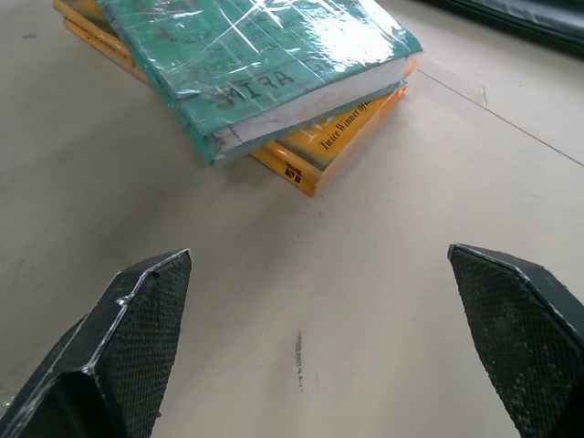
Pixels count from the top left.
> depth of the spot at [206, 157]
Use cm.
The spot at [206, 157] sits about 18 centimetres away.
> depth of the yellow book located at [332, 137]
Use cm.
The yellow book located at [332, 137] sits about 22 centimetres away.
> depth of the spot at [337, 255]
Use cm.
The spot at [337, 255] sits about 20 centimetres away.
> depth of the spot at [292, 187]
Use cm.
The spot at [292, 187] sits about 21 centimetres away.
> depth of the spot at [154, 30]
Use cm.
The spot at [154, 30] sits about 20 centimetres away.
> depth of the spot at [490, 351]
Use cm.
The spot at [490, 351] sits about 8 centimetres away.
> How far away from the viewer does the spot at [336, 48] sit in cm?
22 centimetres, roughly.
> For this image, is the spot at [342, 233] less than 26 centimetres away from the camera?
yep
